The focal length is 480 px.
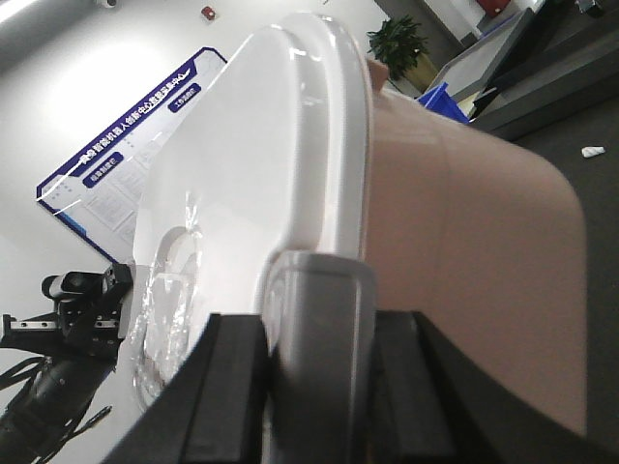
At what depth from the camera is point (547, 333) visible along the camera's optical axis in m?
0.173

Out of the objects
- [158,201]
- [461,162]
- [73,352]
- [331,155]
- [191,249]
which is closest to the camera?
[331,155]

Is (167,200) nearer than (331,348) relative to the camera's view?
No

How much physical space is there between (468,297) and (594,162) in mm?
735

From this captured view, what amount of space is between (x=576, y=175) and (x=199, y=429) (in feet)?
2.774

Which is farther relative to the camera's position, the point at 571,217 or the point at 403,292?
the point at 571,217

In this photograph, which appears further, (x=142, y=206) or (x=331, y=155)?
(x=142, y=206)

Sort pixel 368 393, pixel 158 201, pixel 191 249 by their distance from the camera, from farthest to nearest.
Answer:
pixel 158 201 > pixel 191 249 > pixel 368 393

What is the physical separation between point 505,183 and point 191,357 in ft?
0.409

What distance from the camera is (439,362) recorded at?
87mm

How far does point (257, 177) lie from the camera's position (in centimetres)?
14.6

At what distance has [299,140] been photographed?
0.413 ft

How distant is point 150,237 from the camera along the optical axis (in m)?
0.274

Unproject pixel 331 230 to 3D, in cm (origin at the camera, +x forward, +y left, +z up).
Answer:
(11.8, -0.5, -0.3)

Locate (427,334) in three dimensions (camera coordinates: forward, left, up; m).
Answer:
(0.096, -0.024, -0.024)

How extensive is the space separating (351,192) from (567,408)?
0.131 meters

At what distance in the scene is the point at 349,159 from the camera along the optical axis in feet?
0.404

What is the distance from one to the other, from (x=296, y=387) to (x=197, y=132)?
0.508 feet

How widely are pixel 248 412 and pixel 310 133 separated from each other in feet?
0.240

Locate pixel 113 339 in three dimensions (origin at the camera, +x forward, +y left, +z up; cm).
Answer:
(42.6, 17.3, -10.9)

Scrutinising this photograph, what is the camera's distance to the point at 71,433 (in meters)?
0.487

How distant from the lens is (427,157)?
0.147m

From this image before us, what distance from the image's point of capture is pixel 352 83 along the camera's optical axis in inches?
5.30
